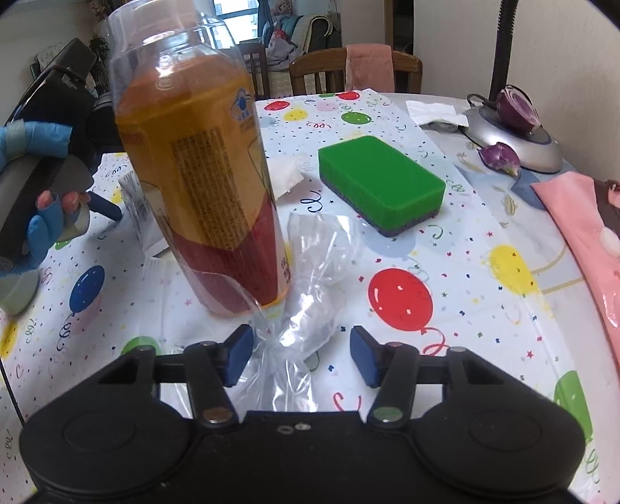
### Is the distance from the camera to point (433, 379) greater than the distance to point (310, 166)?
No.

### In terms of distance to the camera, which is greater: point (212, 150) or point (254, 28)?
Point (254, 28).

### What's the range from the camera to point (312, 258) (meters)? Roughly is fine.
Around 0.16 m.

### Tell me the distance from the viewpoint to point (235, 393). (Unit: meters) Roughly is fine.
Around 0.14 m.

